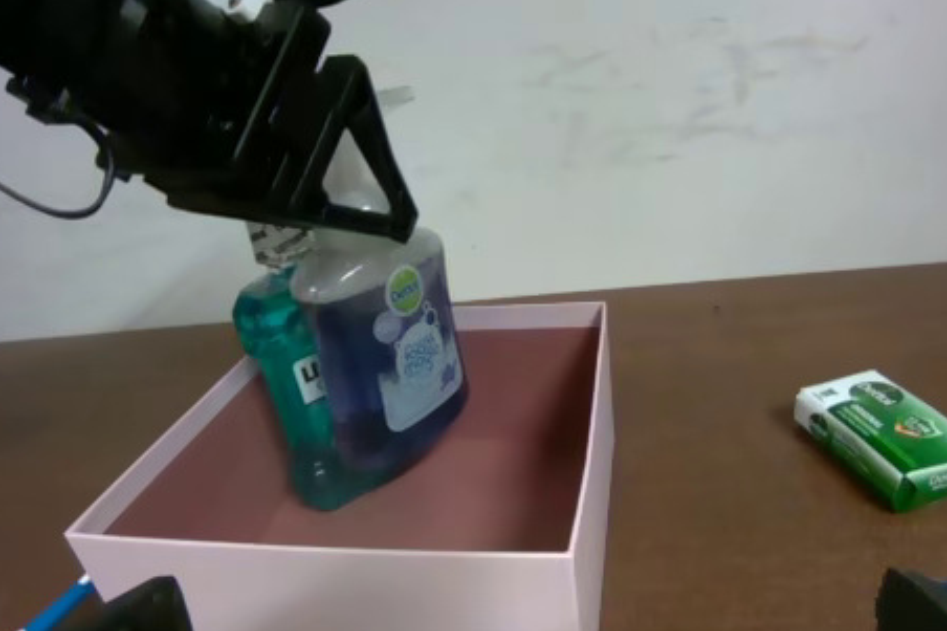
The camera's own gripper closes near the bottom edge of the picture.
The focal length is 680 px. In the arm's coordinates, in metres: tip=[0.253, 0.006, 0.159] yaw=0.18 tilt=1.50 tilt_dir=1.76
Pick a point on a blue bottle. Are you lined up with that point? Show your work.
Blue bottle: at (386, 346)
Where the gripper would land if it went straight down: below the picture
Offset right in the picture ≈ -0.068 m
Offset up in the picture ≈ 0.213 m
Picture right, in the arm's axes = (cos(yaw), sin(yaw)) = (cos(0.18), sin(0.18)) = (0.984, 0.179)
Picture up, in the arm's axes = (-sin(yaw), cos(yaw)) = (-0.179, 0.984)
Move = offset right × picture right + offset up × picture up = -0.068 × (0.984, 0.179) + 0.213 × (-0.179, 0.984) = (-0.105, 0.197) m
Target = tip + move = (0.253, 0.006) + (-0.105, 0.197) = (0.148, 0.203) m
Distance to move = √((-0.105)² + 0.197²) = 0.223 m
Lined up (within 0.02 m)? 0.223 ≥ 0.02, so no
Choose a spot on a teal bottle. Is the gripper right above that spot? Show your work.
Teal bottle: at (281, 399)
Where the gripper would land if it went straight down: below the picture
Offset right in the picture ≈ -0.137 m
Offset up in the picture ≈ 0.238 m
Picture right, in the arm's axes = (cos(yaw), sin(yaw)) = (cos(0.18), sin(0.18)) = (0.984, 0.179)
Picture up, in the arm's axes = (-sin(yaw), cos(yaw)) = (-0.179, 0.984)
Move = offset right × picture right + offset up × picture up = -0.137 × (0.984, 0.179) + 0.238 × (-0.179, 0.984) = (-0.177, 0.210) m
Target = tip + move = (0.253, 0.006) + (-0.177, 0.210) = (0.076, 0.216) m
Distance to move = √((-0.177)² + 0.210²) = 0.275 m
Lined up (within 0.02 m)? 0.275 ≥ 0.02, so no
